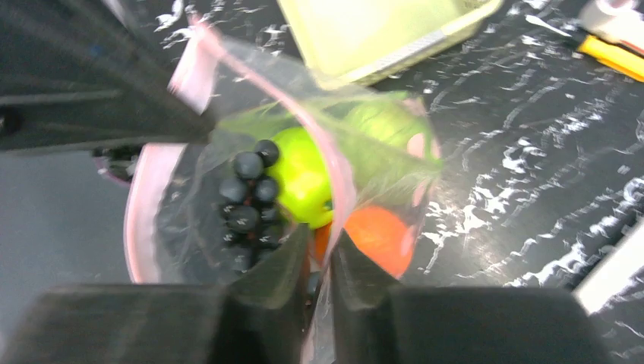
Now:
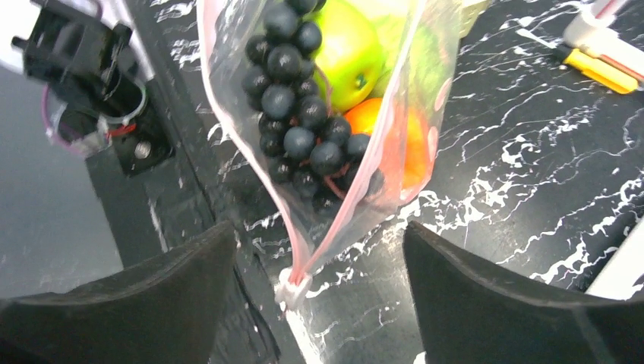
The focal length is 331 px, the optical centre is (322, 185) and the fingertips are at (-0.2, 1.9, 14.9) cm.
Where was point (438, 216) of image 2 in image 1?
[439, 225]
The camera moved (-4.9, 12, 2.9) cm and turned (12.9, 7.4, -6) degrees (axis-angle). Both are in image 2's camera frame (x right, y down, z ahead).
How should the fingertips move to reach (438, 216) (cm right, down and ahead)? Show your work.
In image 1: (439, 225)
Lens distortion: small
Without the rotation = (439, 225) rotated by (-12.9, -7.4, 6) degrees = (389, 311)
Parallax in y = 311 − 216 = 95 px
Pixels from centre = 311 − 185 = 126 px
Depth = (focal length × move down − pixels from centre × move ahead) ÷ parallax = (331 × 12 − 126 × 2.9) ÷ 95 = (3972 − 365.4) ÷ 95 = 3606.6 ÷ 95 = 38.0 cm
Right of the camera = (x − centre x) × depth ÷ focal length = (438 − 322) × 38.0 ÷ 331 = 13.3 cm
Down from the camera = (y − centre y) × depth ÷ focal length = (216 − 185) × 38.0 ÷ 331 = 3.6 cm
Offset = (right, down, depth) − fingertips = (13.3, 3.6, 38.0) − (-0.2, 1.9, 14.9) = (13.5, 1.7, 23.1) cm
Between the fingers? no
